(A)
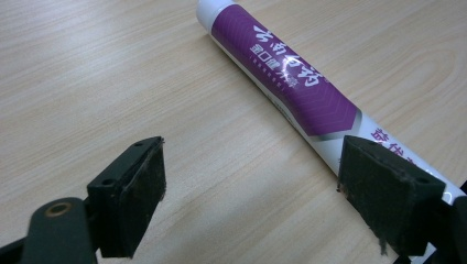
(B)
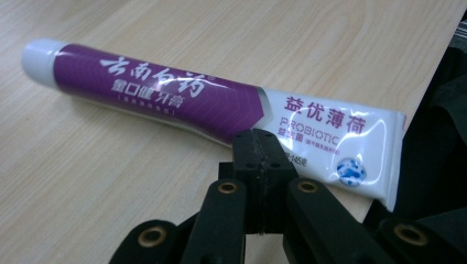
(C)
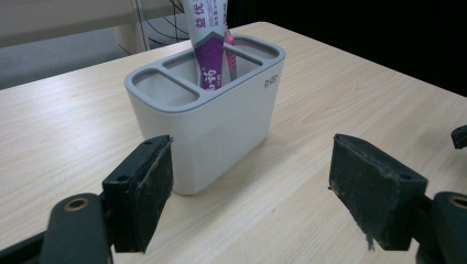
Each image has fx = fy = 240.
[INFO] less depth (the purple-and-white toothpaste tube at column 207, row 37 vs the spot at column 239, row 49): The purple-and-white toothpaste tube at column 207, row 37.
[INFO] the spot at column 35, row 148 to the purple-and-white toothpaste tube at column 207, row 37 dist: 0.25m.
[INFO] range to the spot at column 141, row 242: 0.07m.
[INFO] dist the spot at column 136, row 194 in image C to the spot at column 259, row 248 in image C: 0.17m.
